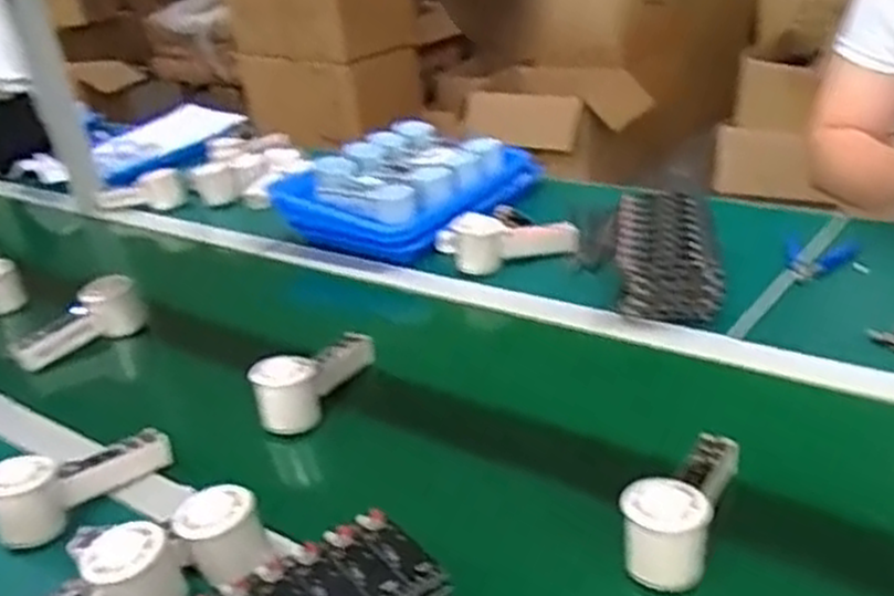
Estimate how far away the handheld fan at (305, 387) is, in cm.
88.4
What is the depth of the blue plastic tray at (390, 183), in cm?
129.3
